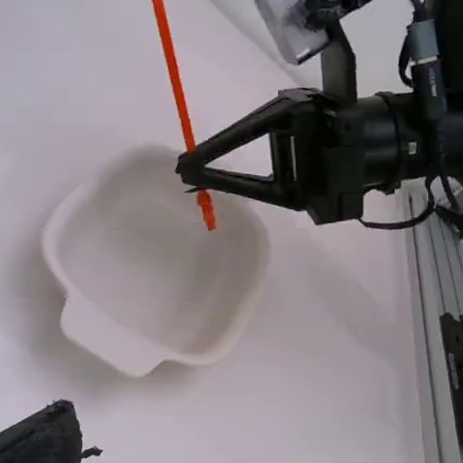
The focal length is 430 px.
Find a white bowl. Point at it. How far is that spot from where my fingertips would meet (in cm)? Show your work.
Where the fingertips would meet: at (289, 421), depth ≈ 9.5 cm
White bowl: at (160, 289), depth ≈ 32.9 cm
Forward = object depth − fingertip depth = 32.9 − 9.5 = 23.4 cm
Right of the fingertips ≈ -9.8 cm
Down from the fingertips ≈ -1.7 cm
Straight-line distance = √(forward² + right² + down²) = √(23.4² + (-9.8)² + (-1.7)²) = 25.4 cm
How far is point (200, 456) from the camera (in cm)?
27.5
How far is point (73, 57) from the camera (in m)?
0.426
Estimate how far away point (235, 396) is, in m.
0.321
